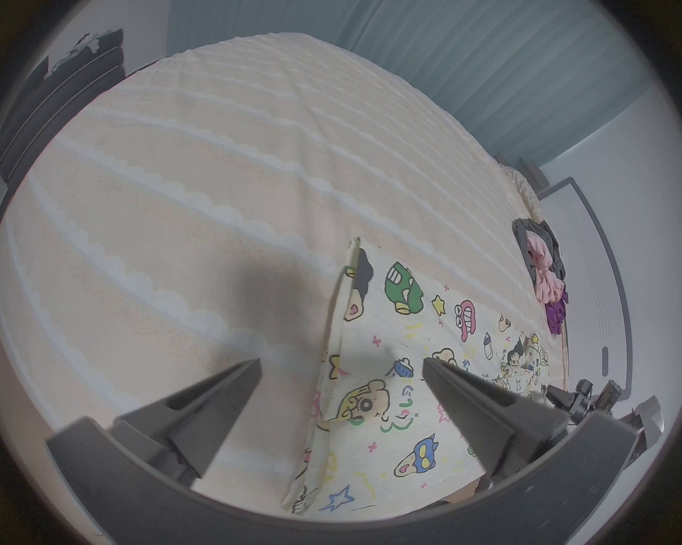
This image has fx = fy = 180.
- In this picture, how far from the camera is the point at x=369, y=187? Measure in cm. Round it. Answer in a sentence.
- The point at x=369, y=187 lies at roughly 20 cm from the camera.
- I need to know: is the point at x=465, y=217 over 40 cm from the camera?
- no
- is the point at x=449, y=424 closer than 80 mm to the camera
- no
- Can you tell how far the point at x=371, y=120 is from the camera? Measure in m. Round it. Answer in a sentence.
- The point at x=371, y=120 lies at roughly 0.28 m from the camera.
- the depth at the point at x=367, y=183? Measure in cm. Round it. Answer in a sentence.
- The point at x=367, y=183 sits 21 cm from the camera.
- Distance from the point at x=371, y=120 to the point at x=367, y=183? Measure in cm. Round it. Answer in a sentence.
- Going straight from the point at x=367, y=183 to the point at x=371, y=120 covers 19 cm.
